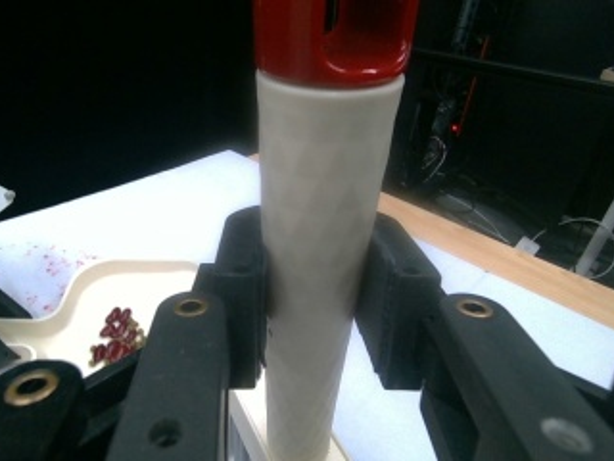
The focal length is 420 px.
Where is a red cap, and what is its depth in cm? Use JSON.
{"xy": [352, 54], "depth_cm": 6.5}
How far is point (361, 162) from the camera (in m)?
0.073
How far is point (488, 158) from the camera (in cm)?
172.9
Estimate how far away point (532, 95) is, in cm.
150.5
